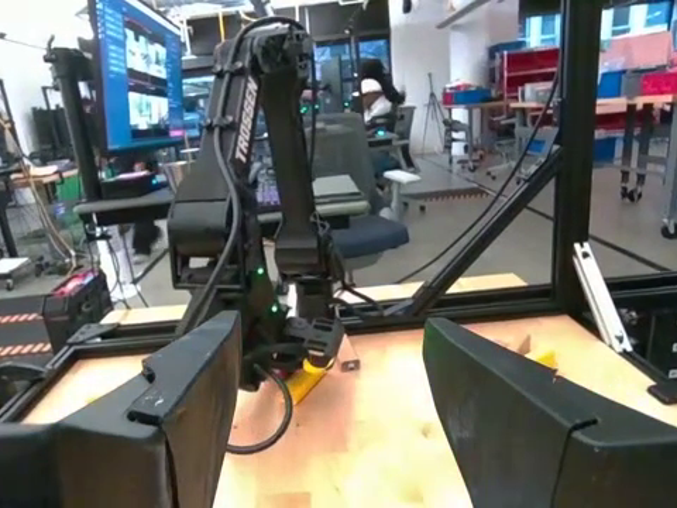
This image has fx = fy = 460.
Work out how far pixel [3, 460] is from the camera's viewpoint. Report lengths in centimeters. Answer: 3.3 cm.
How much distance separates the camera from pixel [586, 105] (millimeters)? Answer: The camera is 595 mm from pixel [586, 105].
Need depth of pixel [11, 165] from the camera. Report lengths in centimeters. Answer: The camera is 354.2 cm from pixel [11, 165].
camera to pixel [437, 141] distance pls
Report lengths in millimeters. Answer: About 5596 mm from the camera.
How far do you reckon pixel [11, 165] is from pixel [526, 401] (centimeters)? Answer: Looks like 447.6 cm.
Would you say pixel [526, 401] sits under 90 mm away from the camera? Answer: Yes
